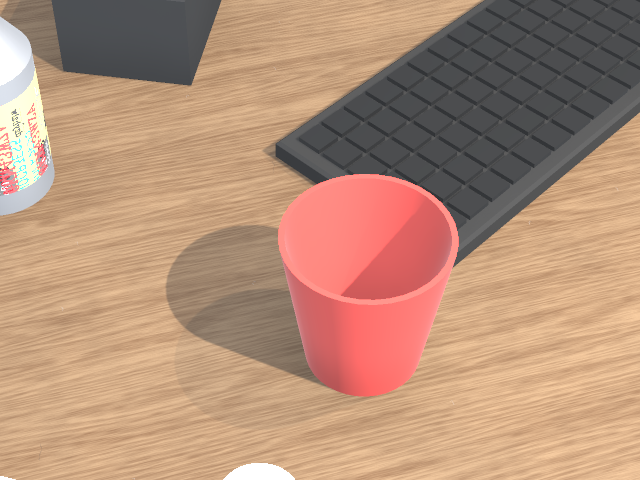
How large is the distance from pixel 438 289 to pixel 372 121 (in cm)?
19.2

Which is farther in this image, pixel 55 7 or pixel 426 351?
pixel 55 7

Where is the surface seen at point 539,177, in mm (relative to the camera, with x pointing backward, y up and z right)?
(-745, 35, 123)

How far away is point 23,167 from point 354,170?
182 mm

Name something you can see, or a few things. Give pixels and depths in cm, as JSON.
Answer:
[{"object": "keyboard", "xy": [486, 108], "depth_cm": 78.1}]

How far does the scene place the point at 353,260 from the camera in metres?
0.673

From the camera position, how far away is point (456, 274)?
713 mm

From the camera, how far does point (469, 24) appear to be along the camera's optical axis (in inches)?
33.01

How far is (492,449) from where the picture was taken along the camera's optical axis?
2.085ft

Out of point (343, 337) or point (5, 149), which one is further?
point (5, 149)

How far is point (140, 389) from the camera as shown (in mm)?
659

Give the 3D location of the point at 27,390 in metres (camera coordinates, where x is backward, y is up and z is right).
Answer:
(-0.658, -0.074, -0.145)

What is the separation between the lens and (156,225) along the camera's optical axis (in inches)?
28.99

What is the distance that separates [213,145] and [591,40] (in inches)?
9.64

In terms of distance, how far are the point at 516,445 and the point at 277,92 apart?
28.6 cm

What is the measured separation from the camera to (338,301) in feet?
1.934

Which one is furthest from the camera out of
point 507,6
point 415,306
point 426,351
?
point 507,6

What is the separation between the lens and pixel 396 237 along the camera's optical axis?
2.164 ft
